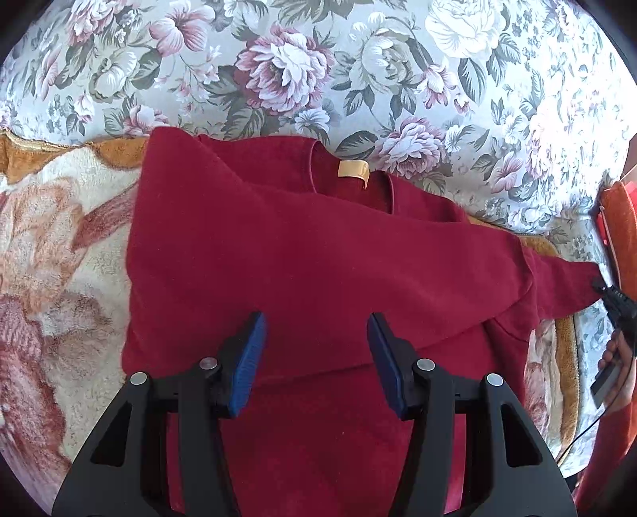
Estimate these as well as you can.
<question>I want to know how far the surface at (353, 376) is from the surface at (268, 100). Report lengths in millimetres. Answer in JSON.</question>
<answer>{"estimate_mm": 227}</answer>
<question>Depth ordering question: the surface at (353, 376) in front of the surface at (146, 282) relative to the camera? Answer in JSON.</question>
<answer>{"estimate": false}</answer>
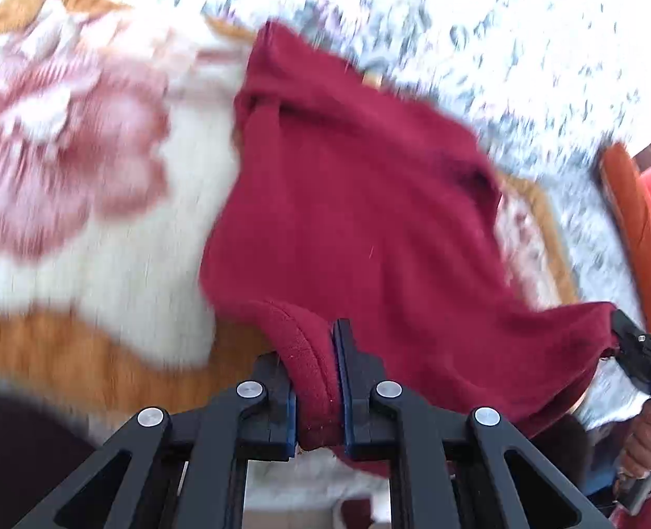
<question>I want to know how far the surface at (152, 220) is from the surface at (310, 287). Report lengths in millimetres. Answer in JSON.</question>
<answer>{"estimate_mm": 116}</answer>
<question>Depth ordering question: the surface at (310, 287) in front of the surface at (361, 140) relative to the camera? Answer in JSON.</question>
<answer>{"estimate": true}</answer>
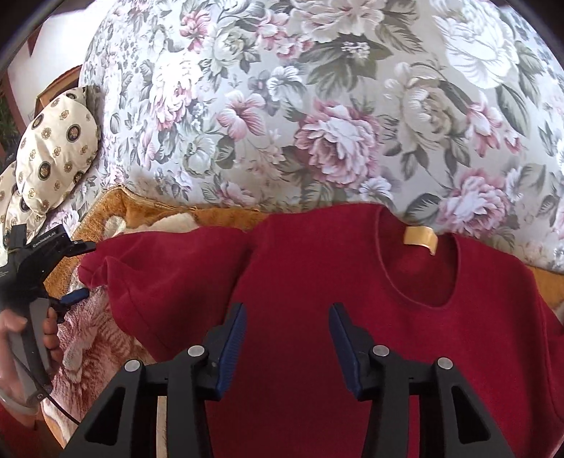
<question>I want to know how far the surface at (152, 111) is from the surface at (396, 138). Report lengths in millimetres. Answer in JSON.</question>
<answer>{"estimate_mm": 347}</answer>
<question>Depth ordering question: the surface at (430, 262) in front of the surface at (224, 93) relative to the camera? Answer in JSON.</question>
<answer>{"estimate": true}</answer>
